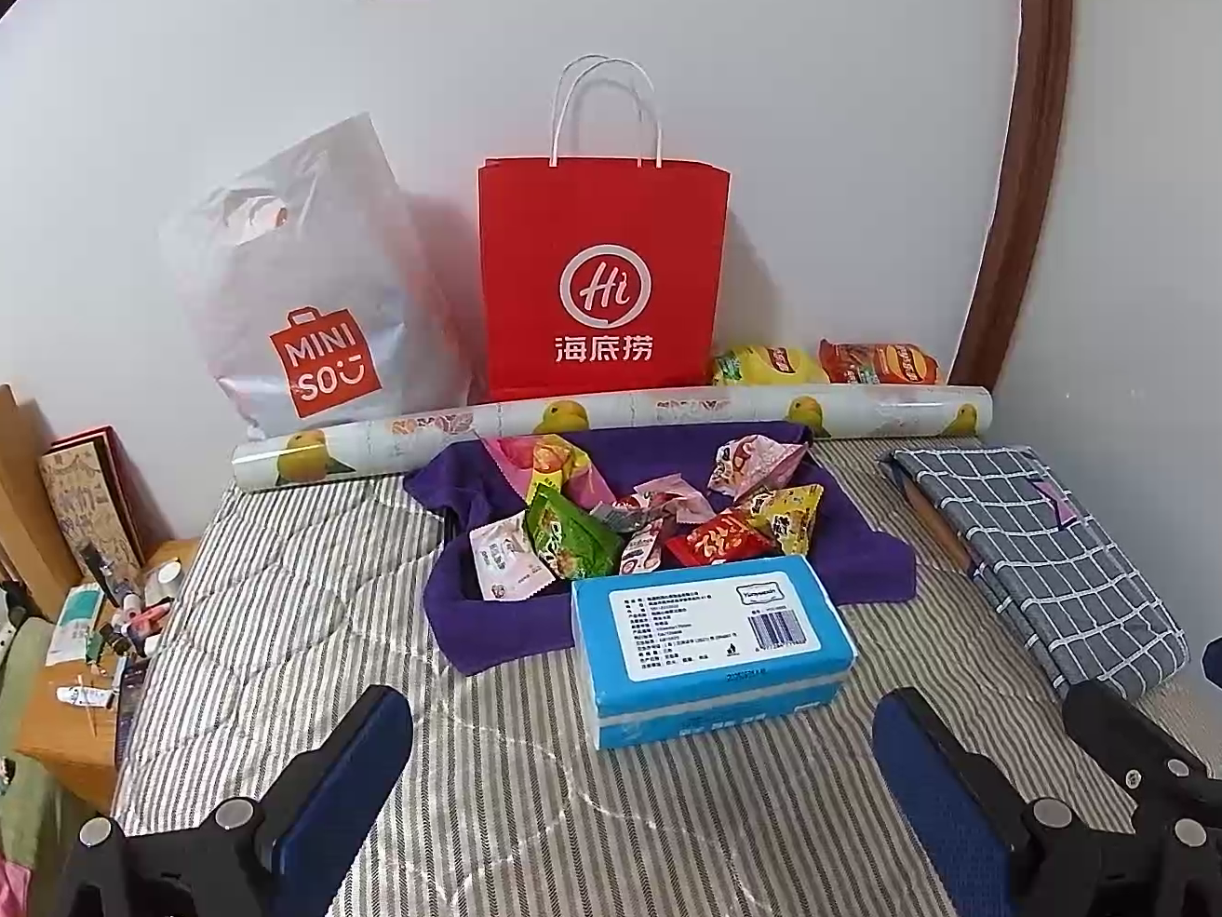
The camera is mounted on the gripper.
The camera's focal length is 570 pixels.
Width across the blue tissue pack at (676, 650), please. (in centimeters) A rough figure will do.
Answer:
Looks like 10 centimeters.
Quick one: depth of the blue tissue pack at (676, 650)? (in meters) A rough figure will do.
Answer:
The blue tissue pack at (676, 650) sits about 0.31 meters away.
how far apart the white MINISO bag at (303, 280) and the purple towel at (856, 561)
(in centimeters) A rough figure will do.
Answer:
I'd say 51 centimeters.
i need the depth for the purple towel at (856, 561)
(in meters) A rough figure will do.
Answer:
Approximately 0.41 meters.
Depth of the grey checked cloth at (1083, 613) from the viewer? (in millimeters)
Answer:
It's 401 millimeters away.
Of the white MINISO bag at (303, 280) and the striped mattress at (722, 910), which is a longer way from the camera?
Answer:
The white MINISO bag.
